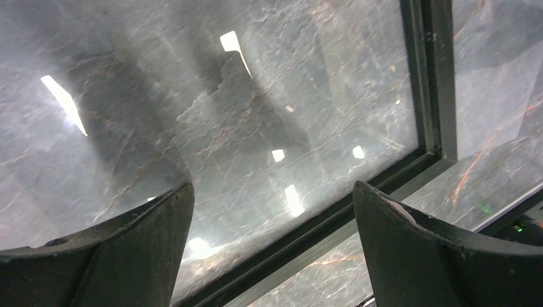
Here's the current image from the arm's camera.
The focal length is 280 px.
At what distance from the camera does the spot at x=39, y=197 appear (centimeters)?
12.7
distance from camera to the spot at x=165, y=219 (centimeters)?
11.0
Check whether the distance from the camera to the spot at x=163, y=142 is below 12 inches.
yes
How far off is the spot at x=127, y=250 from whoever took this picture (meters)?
0.082
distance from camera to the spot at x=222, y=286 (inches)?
7.4
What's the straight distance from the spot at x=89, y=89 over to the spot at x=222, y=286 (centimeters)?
14.5
